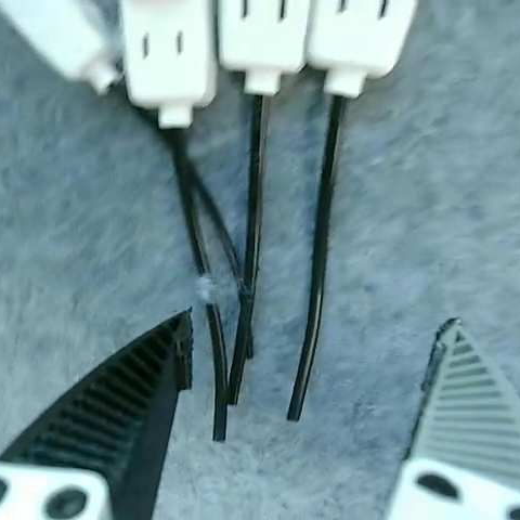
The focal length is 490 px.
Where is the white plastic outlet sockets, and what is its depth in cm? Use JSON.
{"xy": [252, 44], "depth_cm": 16.9}
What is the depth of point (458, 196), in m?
0.182
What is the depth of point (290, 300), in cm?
21.1
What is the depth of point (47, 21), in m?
0.181
